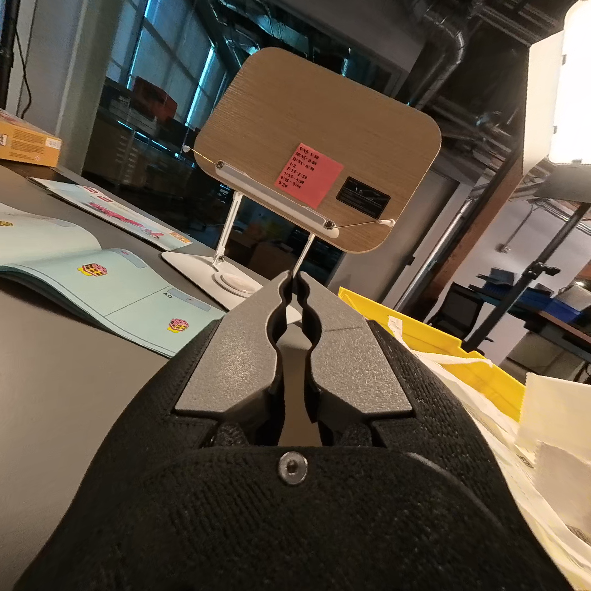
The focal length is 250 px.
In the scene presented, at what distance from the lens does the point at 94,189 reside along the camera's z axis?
0.514 meters

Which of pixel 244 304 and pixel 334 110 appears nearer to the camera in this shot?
pixel 244 304

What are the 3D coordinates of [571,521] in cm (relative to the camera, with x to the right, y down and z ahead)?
(18.1, 14.8, 16.2)

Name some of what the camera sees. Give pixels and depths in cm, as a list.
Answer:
- open booklet (96,281): 23.4 cm
- yellow bin (416,332): 36.9 cm

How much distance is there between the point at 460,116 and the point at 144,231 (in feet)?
12.243

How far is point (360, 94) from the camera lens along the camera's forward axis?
0.379m

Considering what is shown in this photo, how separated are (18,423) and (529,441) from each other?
1.207 ft

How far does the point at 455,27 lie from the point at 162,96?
3.416 meters

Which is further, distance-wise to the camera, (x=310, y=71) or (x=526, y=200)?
(x=526, y=200)

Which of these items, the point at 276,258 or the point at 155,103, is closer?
the point at 276,258

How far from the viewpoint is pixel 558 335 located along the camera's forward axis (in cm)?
164.5

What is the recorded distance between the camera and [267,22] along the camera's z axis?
117.28 inches

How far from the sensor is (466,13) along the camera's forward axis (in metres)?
1.965

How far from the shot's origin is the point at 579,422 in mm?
200

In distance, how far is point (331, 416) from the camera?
0.071 meters

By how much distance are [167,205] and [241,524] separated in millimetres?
4459

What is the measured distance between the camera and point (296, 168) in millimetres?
380

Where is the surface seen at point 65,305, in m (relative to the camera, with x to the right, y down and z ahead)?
(-0.185, 0.008, 0.200)
